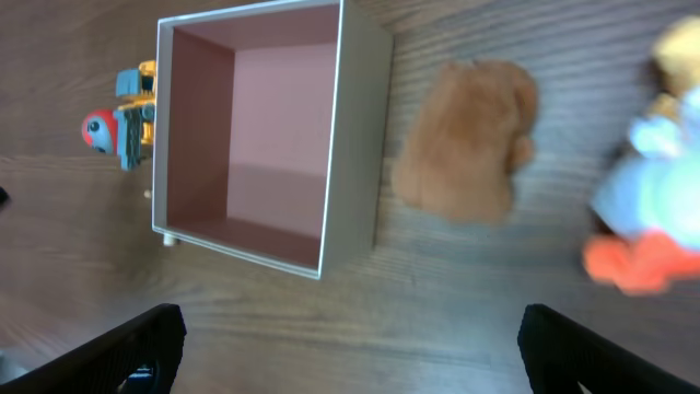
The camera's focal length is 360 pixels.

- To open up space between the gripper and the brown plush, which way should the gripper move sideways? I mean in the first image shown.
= left
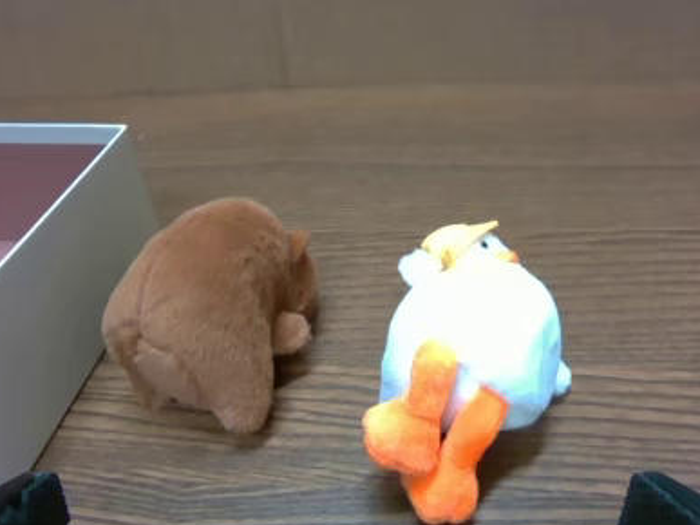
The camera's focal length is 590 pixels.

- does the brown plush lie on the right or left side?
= left
